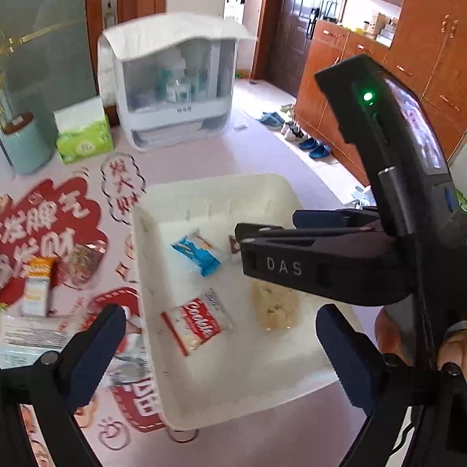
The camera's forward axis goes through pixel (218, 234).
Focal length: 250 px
What is the 3D position of the red-and-white snack pack relative to the camera, given as x, y, z in centimetres with axes x right, y up, z backward?
=> (-2.9, -11.0, -31.7)
